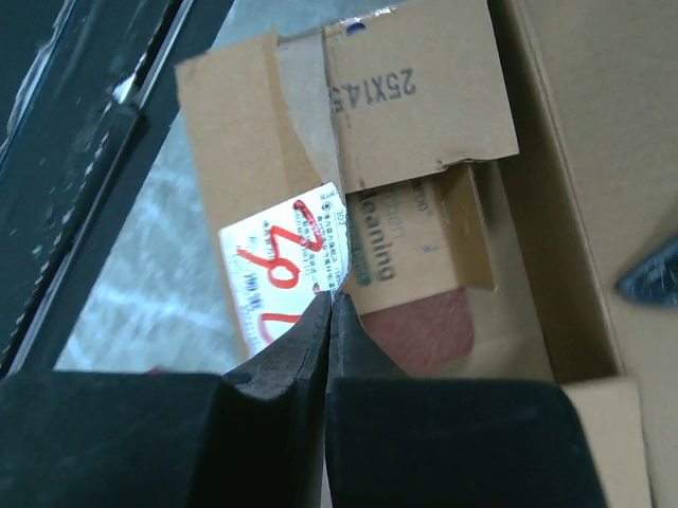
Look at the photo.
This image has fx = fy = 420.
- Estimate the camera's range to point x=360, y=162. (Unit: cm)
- 17.1 cm.
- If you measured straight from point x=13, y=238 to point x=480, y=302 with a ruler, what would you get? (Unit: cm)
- 32.9 cm.
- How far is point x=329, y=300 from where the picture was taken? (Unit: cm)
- 13.9 cm.
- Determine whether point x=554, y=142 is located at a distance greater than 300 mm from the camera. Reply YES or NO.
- NO.
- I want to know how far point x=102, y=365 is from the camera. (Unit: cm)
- 29.2 cm.
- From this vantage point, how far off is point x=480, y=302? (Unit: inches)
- 10.4 in.
